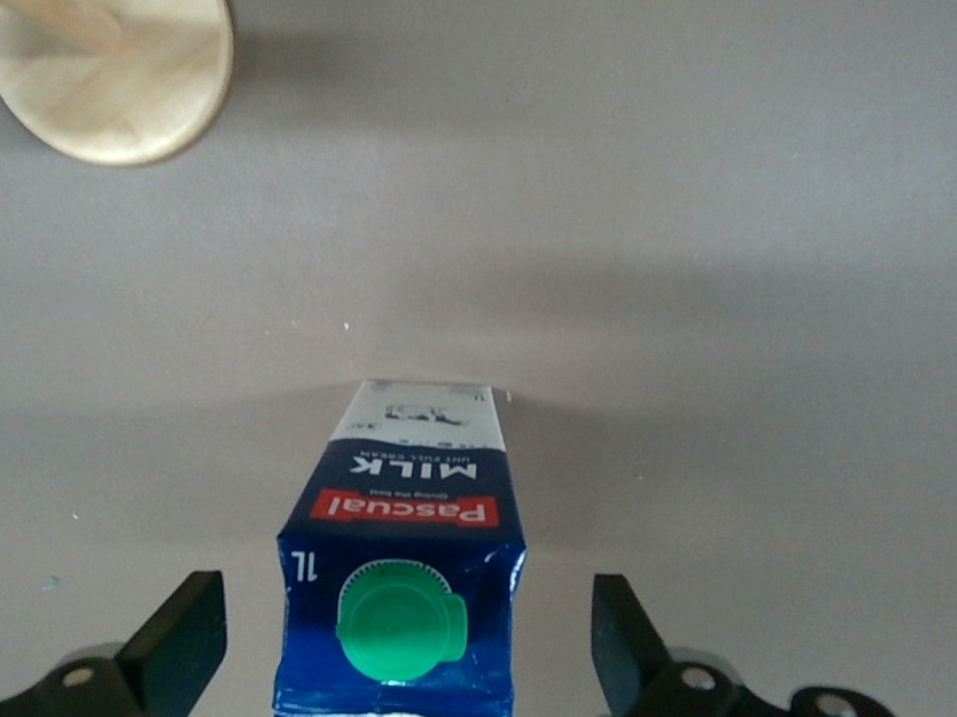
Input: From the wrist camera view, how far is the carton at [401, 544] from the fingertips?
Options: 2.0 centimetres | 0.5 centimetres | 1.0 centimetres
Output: 2.0 centimetres
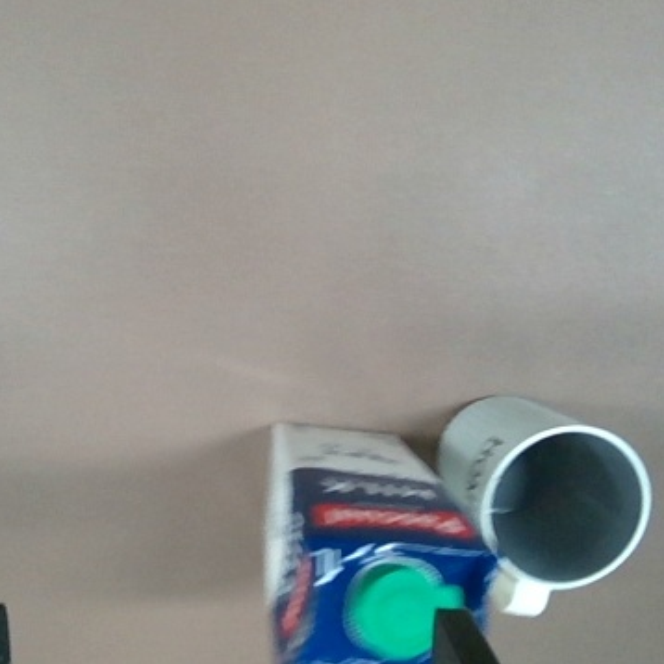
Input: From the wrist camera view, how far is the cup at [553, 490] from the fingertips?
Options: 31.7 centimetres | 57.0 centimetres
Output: 31.7 centimetres
